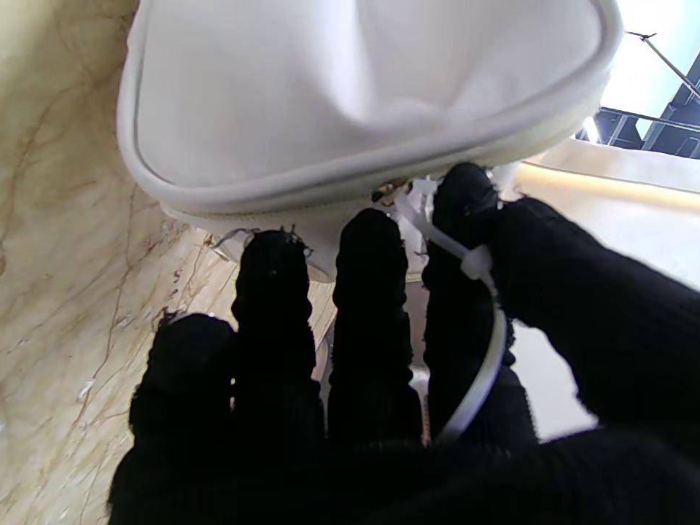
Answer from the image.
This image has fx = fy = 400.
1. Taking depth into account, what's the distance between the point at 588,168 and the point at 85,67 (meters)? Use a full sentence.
The point at 588,168 and the point at 85,67 sit about 1.174 m from each other.
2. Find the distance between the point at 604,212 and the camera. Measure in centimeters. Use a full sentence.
The z-distance from the camera to the point at 604,212 is 92.9 cm.
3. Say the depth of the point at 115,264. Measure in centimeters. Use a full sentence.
The distance from the camera to the point at 115,264 is 20.4 cm.
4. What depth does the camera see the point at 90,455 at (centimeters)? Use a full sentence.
Measured from the camera, the point at 90,455 is 22.3 cm away.
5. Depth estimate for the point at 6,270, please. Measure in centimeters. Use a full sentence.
The distance between the lens and the point at 6,270 is 15.3 cm.
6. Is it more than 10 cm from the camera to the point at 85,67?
Yep
